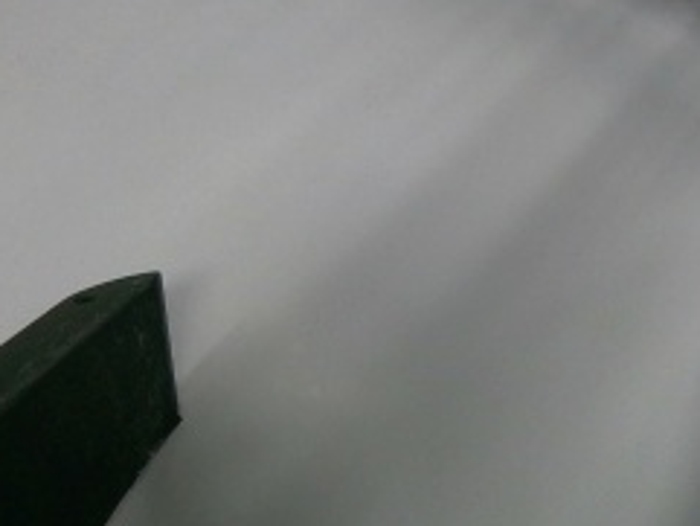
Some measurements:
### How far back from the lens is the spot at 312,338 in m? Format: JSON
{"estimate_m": 0.13}

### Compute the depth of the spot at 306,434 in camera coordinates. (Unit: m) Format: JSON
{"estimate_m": 0.13}

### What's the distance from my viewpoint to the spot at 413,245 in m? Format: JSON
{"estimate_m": 0.14}

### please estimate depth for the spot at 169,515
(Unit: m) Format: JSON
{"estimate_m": 0.12}

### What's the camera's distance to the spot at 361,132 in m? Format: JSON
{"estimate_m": 0.16}

